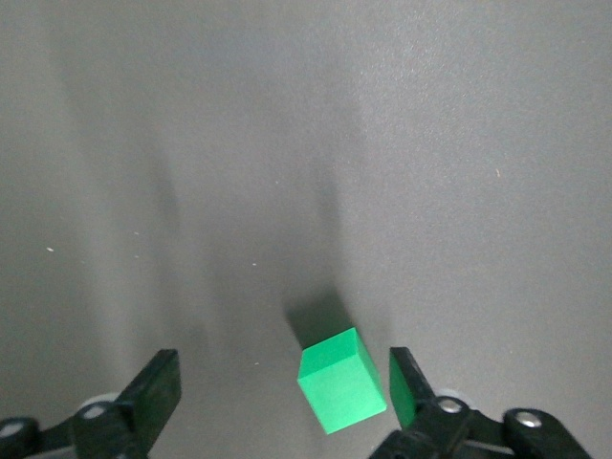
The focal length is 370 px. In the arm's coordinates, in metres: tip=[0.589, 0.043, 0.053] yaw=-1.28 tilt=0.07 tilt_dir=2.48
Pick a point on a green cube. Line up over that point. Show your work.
Green cube: pixel (338, 380)
Going straight down, the gripper lands at: (296, 326)
Error right in the picture ≈ 0.023 m
Error up in the picture ≈ -0.016 m
Picture right, in the arm's axes = (cos(yaw), sin(yaw)) = (cos(-1.28), sin(-1.28)) = (0.287, -0.958)
Picture up, in the arm's axes = (-sin(yaw), cos(yaw)) = (0.958, 0.287)
Move = error right × picture right + error up × picture up = 0.023 × (0.287, -0.958) + (-0.016) × (0.958, 0.287) = (-0.009, -0.027) m
Target = tip + move = (0.589, 0.043) + (-0.009, -0.027) = (0.580, 0.016) m
Distance to move = √((-0.009)² + (-0.027)²) = 0.028 m
Already lined up (within 0.02 m)? 0.028 ≥ 0.02, so no
